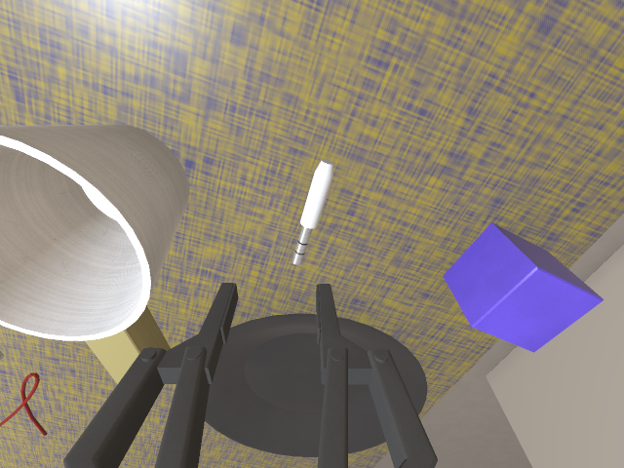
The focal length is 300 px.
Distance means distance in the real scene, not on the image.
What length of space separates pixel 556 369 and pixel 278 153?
4.307 feet

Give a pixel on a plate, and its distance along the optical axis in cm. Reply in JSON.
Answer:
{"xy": [289, 389], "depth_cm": 26.8}

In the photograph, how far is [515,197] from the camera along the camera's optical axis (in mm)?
175

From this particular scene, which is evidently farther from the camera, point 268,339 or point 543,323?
point 268,339

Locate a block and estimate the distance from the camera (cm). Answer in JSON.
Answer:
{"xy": [517, 290], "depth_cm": 15.1}

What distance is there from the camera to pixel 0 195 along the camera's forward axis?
13.5cm

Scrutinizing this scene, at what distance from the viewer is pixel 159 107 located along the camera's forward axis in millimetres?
155

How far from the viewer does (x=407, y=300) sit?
217 mm

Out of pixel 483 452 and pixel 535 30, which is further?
pixel 483 452

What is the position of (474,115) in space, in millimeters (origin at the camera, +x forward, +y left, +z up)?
(154, -82, 60)

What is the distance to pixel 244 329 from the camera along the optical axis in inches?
8.07

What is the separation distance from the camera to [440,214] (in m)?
0.182

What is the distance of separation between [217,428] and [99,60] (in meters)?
0.281

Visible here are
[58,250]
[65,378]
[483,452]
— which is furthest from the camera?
[483,452]

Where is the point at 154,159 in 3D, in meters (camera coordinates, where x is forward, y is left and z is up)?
(0.143, 0.074, 0.035)

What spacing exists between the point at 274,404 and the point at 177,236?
7.26 inches

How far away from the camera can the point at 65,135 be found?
0.358 ft

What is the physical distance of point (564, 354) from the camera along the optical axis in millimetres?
1022

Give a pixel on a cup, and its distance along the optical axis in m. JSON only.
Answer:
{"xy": [74, 236], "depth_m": 0.164}

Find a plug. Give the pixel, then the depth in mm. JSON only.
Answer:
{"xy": [313, 207], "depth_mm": 170}

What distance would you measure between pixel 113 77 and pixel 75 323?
11.8 centimetres
